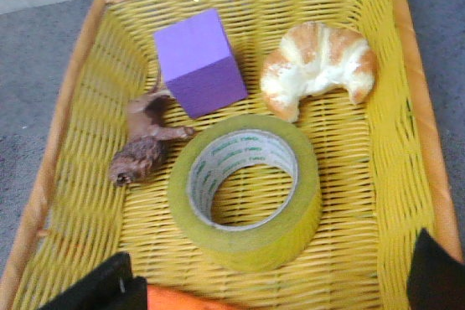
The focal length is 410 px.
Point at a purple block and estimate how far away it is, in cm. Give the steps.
Location: (202, 75)
Edges: (180, 21), (215, 109)
Span in the image = √((215 − 180)² + (109 − 21)²) = 95 px
Actual span ≈ 8.1 cm
Distance = focal length × actual span / span in the image = 410 × 8.1 / 95 = 35.0 cm
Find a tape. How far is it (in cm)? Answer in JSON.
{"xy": [260, 246], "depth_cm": 26.6}
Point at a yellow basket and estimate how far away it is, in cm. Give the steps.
Location: (384, 184)
Edges: (50, 129), (447, 182)
Span in the image = √((447 − 50)² + (182 − 129)²) = 401 px
Actual span ≈ 30.4 cm
Distance = focal length × actual span / span in the image = 410 × 30.4 / 401 = 31.1 cm
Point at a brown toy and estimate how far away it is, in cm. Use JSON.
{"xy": [144, 152], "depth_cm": 34.8}
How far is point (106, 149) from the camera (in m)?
0.369
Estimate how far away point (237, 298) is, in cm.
30.2
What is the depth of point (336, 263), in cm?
30.1
